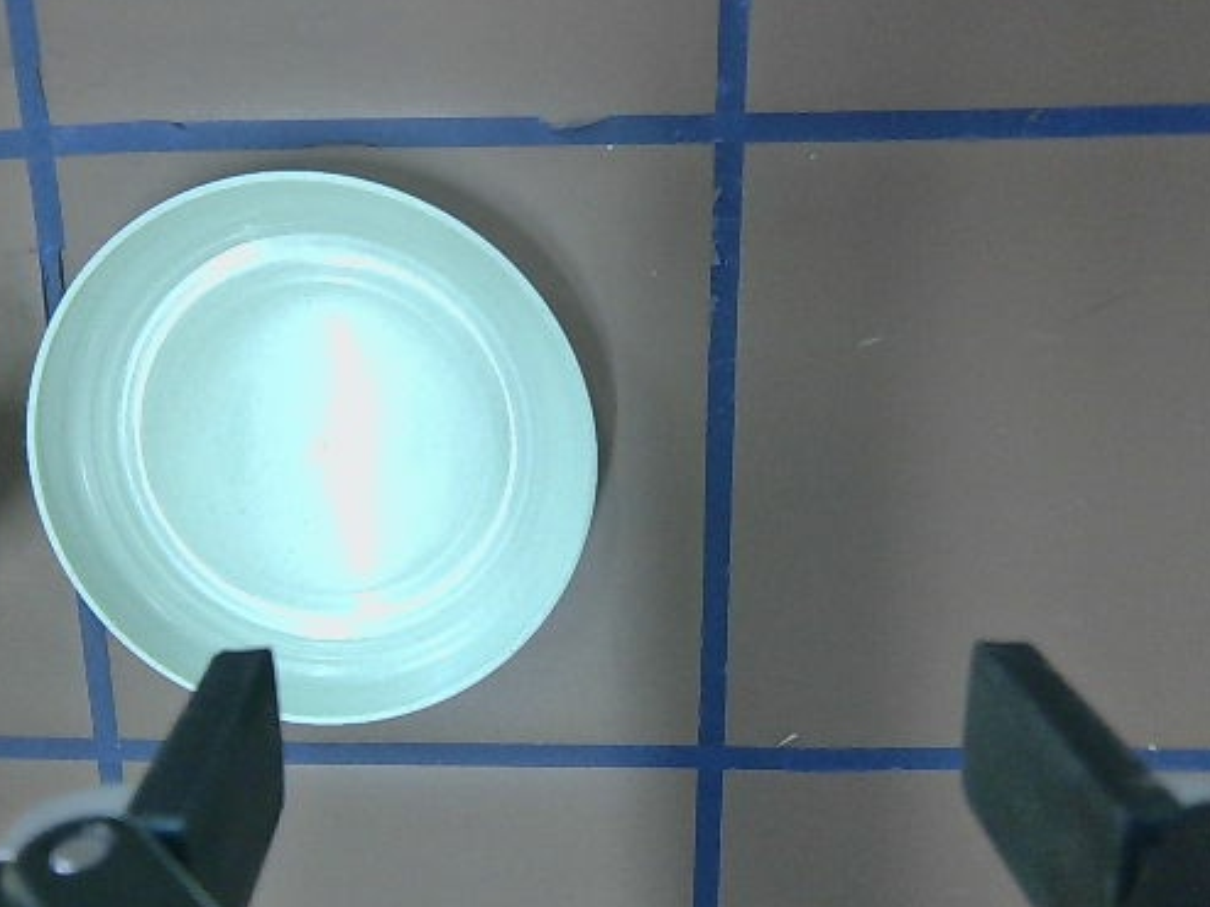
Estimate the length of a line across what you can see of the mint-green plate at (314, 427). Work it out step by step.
Physical size: about 19.8 cm
Edge pixels: (41, 354), (585, 535)
Size in pixels = sqrt((585 - 41)^2 + (535 - 354)^2) = 573 px
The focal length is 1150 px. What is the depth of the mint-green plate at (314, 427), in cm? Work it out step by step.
Depth = focal length * physical size / size in pixels = 1150 * 19.8 / 573 = 39.7 cm
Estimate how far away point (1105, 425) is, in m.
0.406
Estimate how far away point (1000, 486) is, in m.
0.414
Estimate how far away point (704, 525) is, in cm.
42.3
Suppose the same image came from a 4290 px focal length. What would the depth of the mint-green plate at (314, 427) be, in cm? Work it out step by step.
Depth = focal length * physical size / size in pixels = 4290 * 19.8 / 573 = 148.2 cm
